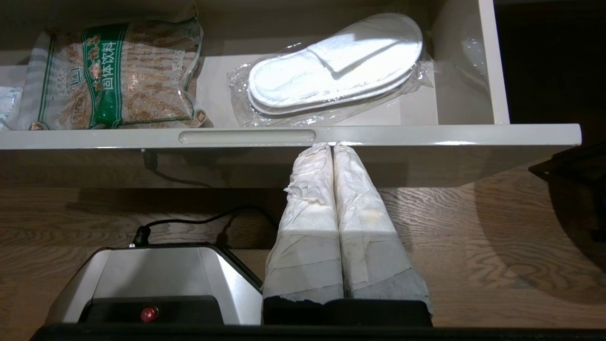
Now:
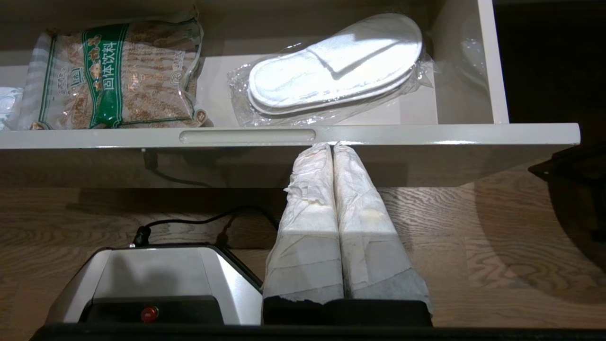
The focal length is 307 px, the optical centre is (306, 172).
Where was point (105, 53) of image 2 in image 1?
[104, 52]
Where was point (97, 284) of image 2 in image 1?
[96, 284]
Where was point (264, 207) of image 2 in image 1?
[264, 207]
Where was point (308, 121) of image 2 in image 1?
[308, 121]
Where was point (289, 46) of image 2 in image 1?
[288, 46]
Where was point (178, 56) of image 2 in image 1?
[177, 56]
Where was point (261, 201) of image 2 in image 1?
[261, 201]
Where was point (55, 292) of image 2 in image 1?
[55, 292]
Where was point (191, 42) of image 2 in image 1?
[191, 42]
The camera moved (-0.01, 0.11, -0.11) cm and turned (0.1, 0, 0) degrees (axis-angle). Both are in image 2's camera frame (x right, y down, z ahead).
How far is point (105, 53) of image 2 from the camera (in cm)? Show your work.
In image 1: (104, 52)
Lens distortion: small
Corrected for the turn = (104, 52) rotated by (-0.1, 0, 0) degrees = (104, 53)
Shift in x = 104 − 105 = -1 px, too small to triangulate
Depth by eye ≈ 47.1 cm
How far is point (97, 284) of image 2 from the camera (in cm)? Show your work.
In image 1: (96, 284)
Lens distortion: small
Corrected for the turn = (96, 284) rotated by (-0.1, 0, 0) degrees = (96, 285)
Shift in x = 96 − 97 = -1 px, too small to triangulate
Depth by eye ≈ 59.3 cm
